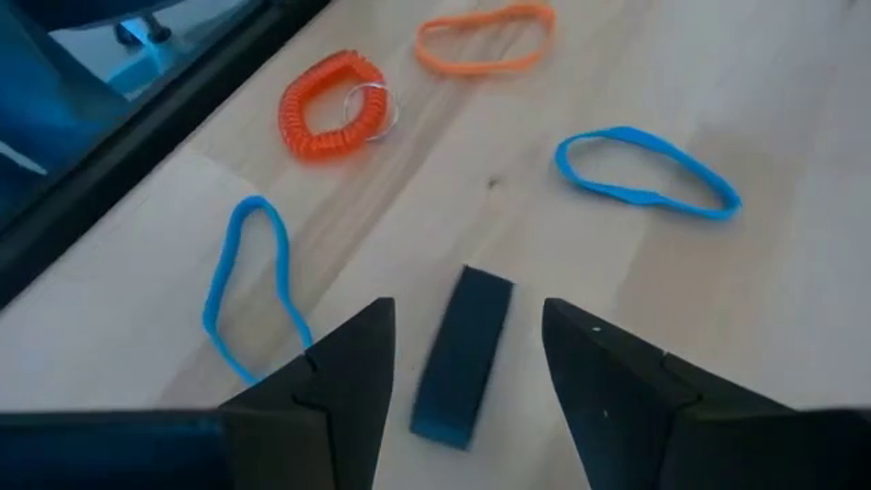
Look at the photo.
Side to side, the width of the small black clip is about two centimetres.
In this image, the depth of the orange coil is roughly twenty centimetres.
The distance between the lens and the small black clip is fourteen centimetres.
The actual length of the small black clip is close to six centimetres.
